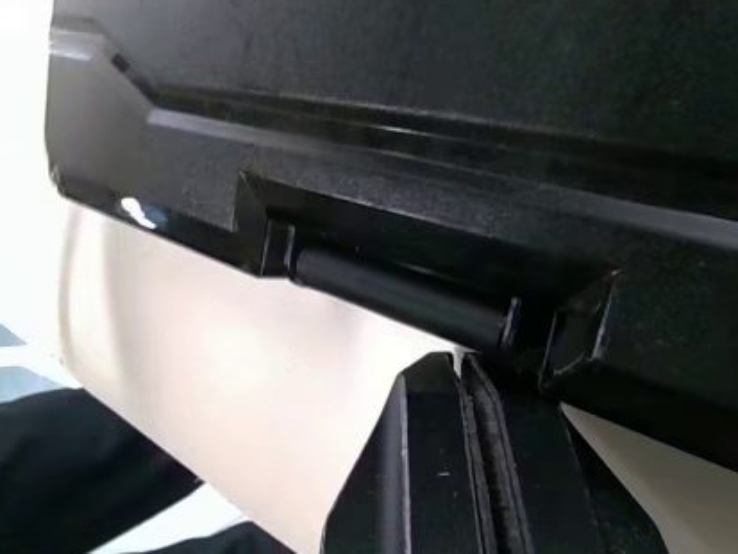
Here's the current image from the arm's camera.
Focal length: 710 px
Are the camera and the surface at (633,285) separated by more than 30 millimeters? yes
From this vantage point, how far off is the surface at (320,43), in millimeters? The surface at (320,43) sits about 89 millimeters away.
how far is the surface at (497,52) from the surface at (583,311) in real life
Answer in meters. Somewhere around 0.028 meters.
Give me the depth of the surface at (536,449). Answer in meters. 0.070 meters from the camera.
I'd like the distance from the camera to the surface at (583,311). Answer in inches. Maybe 2.7 inches.
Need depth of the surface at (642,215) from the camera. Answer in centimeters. Close to 6.5 centimeters.
